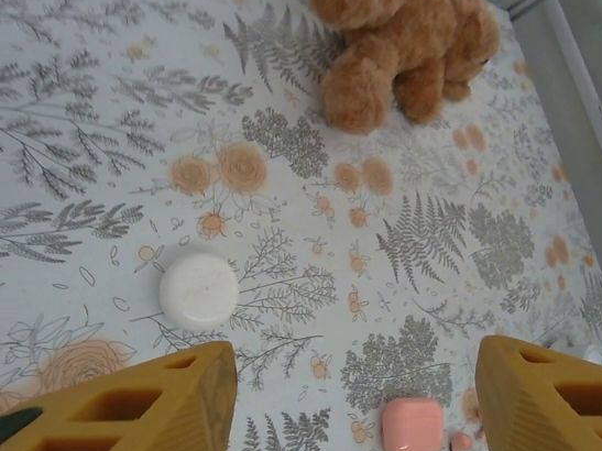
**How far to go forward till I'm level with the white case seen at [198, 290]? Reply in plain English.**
For the fingertips to be even with the white case seen at [198, 290], the arm must advance 14.6 centimetres.

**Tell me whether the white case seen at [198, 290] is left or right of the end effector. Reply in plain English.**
Relative to the end effector, the white case seen at [198, 290] falls on the left.

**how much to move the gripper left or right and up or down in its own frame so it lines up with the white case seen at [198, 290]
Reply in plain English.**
The alignment correction needed for the white case seen at [198, 290] in the gripper's own frame is 9.5 centimetres left and 9.3 centimetres down.

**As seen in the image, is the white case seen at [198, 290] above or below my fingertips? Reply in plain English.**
The white case seen at [198, 290] appears above the fingertips in the image.

